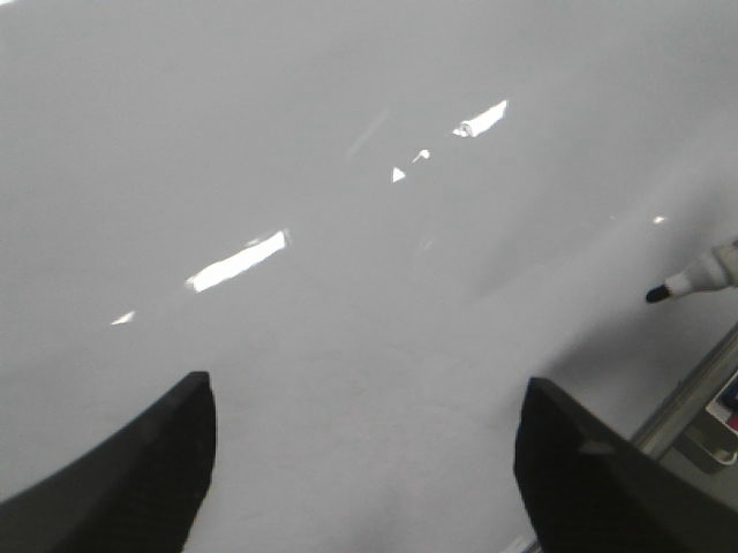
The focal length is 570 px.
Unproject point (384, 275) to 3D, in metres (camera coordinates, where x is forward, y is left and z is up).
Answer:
(0.228, -0.006, -0.009)

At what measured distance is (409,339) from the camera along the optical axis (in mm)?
232

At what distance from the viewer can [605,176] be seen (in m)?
0.291

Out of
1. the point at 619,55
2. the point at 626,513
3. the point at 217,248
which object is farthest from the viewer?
the point at 619,55

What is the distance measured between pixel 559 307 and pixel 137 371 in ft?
0.616

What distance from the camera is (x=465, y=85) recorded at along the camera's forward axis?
0.821 ft

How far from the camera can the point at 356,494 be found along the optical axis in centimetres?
21.7

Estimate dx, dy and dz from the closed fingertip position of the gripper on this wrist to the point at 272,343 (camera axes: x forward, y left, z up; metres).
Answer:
(0.088, 0.034, 0.000)

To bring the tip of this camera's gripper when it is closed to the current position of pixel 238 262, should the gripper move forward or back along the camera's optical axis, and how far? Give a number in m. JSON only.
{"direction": "forward", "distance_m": 0.084}

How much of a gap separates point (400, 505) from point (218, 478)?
0.075 m

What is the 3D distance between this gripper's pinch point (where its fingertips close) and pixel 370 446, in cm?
11.2

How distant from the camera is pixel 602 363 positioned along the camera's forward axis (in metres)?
0.284

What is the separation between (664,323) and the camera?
1.010 ft

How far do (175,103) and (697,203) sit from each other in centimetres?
28.4

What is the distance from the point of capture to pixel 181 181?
0.631 ft

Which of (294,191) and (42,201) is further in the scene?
(294,191)

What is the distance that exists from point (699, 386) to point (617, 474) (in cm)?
28.3

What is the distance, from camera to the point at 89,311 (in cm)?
17.8

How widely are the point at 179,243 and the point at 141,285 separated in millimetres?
18

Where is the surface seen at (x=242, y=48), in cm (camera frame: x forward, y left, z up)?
(20.4, 4.5, 7.3)

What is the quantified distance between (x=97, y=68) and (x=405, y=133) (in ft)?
0.376

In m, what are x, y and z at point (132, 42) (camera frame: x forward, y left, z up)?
(0.186, 0.077, 0.069)

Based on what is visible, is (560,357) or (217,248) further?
(560,357)

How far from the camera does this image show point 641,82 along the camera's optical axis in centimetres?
30.6

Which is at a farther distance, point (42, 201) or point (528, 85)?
point (528, 85)

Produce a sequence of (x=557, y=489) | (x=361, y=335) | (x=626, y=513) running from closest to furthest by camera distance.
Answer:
(x=626, y=513) → (x=557, y=489) → (x=361, y=335)

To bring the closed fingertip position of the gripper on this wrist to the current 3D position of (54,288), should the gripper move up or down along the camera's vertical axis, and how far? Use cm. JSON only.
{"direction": "up", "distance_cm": 2.2}
